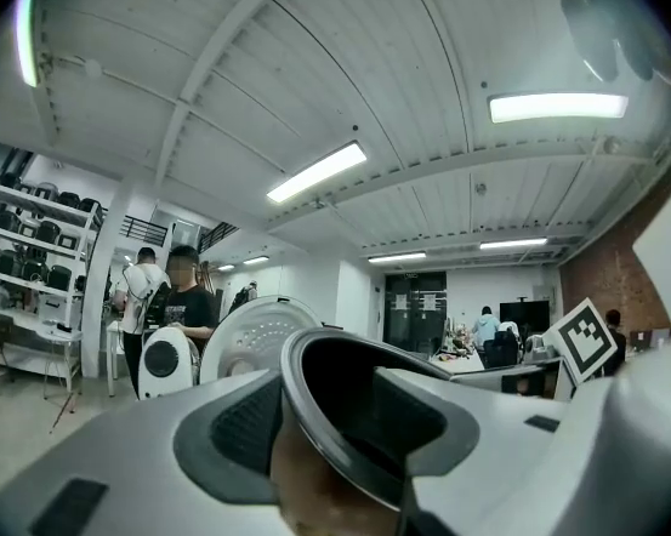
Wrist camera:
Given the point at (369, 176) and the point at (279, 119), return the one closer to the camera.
The point at (279, 119).
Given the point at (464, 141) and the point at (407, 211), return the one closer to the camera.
The point at (464, 141).
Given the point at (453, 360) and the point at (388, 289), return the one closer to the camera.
The point at (453, 360).
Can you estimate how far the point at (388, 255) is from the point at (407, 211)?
3.4 feet.
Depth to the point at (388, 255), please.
11.8 feet.
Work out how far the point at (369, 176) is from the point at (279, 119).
3.9 feet.
